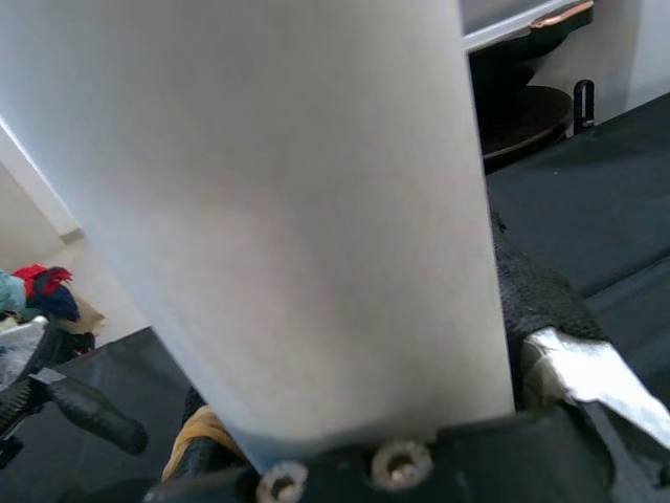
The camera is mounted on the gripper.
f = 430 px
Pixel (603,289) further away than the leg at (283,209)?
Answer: yes
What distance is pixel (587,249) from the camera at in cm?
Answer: Its depth is about 29.5cm.
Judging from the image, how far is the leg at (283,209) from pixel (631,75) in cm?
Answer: I'd say 56.9cm.
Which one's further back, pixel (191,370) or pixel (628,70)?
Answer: Pixel (628,70) lies farther out.
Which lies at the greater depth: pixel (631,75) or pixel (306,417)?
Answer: The farther one is pixel (631,75).
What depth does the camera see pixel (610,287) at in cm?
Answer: Looks like 26.1cm.
